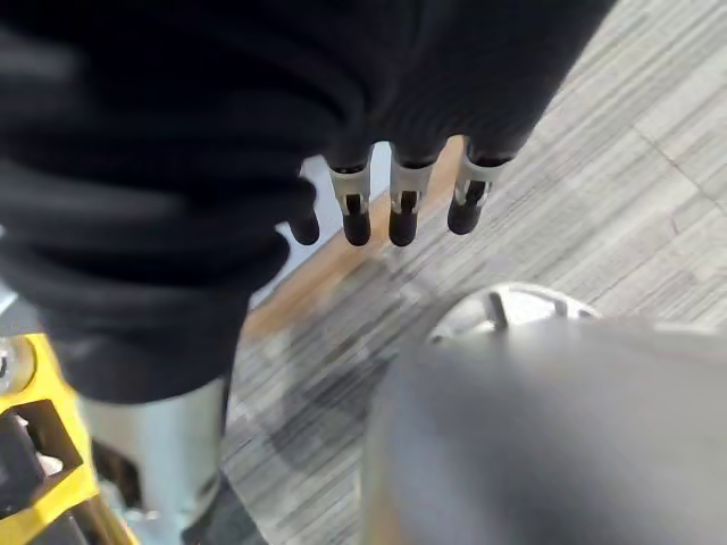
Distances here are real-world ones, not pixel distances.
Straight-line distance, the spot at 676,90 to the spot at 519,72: 68.3 centimeters.
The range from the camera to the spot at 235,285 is 6.8 centimeters.
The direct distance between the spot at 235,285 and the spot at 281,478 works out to 69.3 centimeters.
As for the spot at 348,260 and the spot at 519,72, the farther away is the spot at 348,260.
